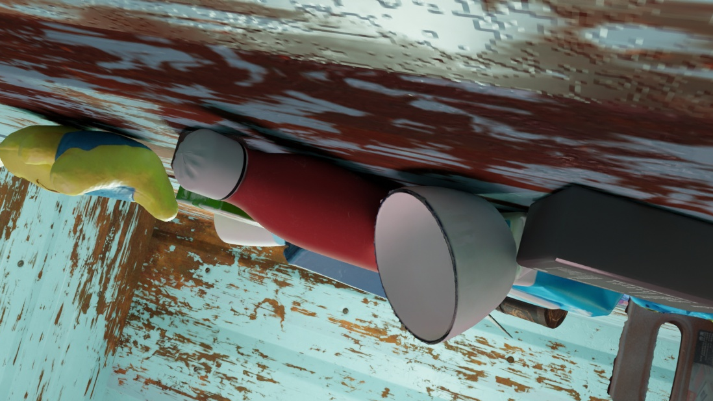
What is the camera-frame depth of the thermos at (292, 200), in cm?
47.4
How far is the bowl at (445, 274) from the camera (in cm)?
44.1
